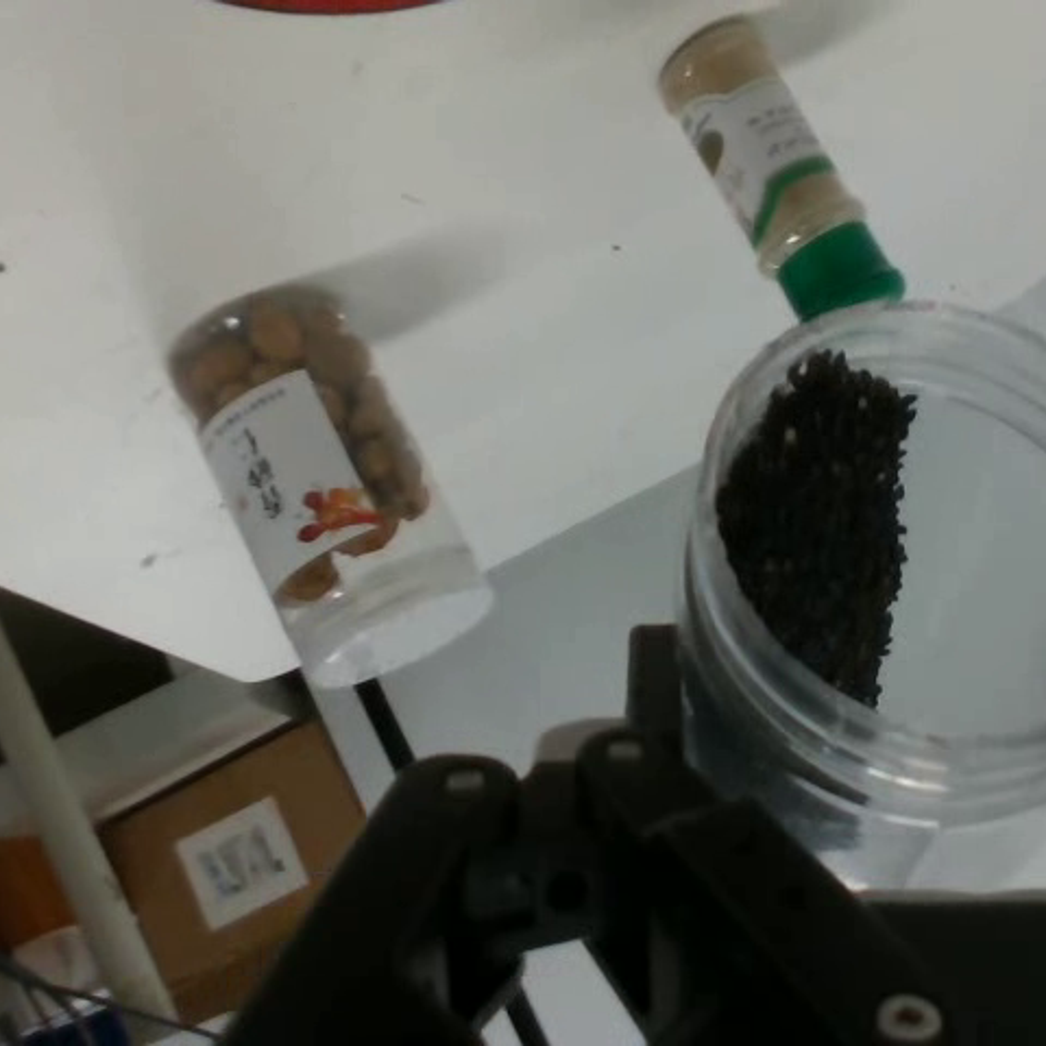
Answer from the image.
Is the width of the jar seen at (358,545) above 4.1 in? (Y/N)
N
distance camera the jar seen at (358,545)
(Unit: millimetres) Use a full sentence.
The jar seen at (358,545) appears at a camera distance of 404 mm.
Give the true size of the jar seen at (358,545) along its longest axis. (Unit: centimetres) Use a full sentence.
Along its longest axis, the jar seen at (358,545) measures 12.9 cm.
